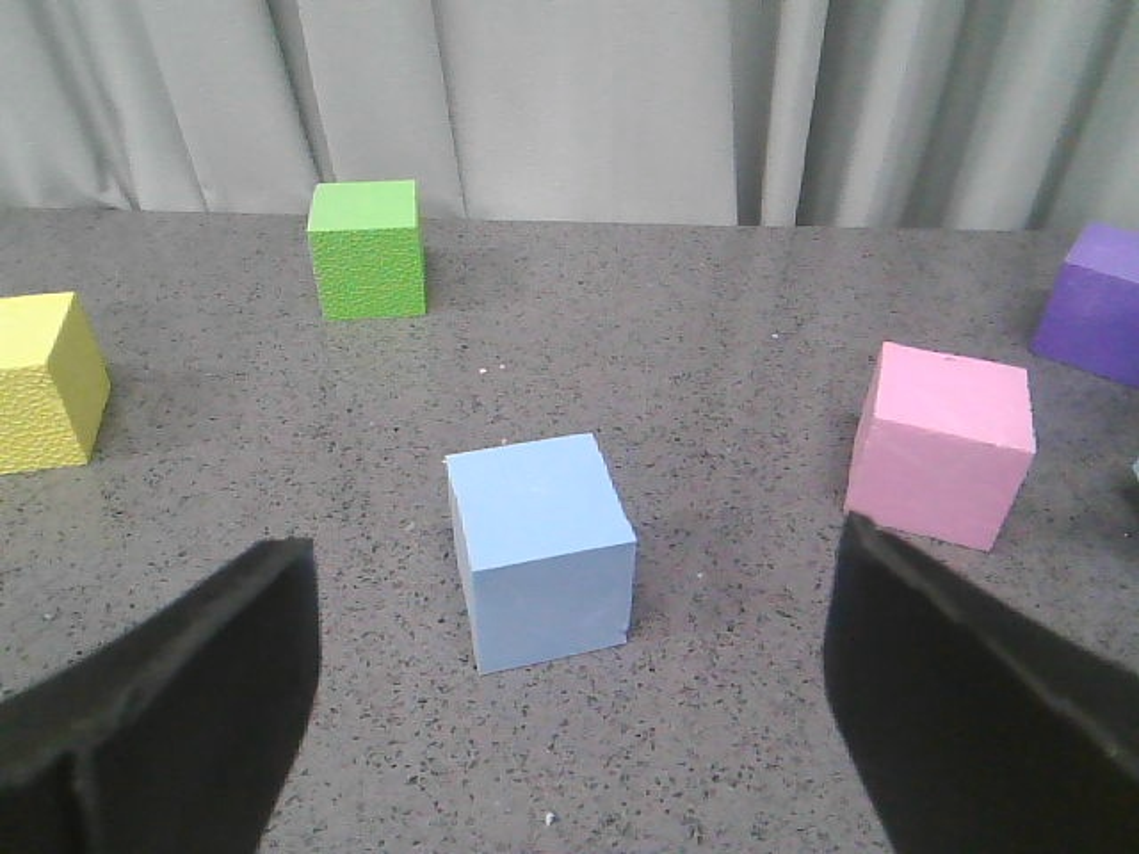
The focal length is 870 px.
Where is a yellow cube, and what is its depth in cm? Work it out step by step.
Position in the image: (54, 372)
Endpoints: (55, 294), (55, 467)
Apparent span = 467 - 294 = 173 px
Real span: about 8.3 cm
Distance from the camera = focal length * real span / apparent span = 870 * 8.3 / 173 = 41.7 cm
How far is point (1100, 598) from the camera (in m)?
0.37
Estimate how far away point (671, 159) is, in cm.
60.2
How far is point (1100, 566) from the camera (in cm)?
38.0
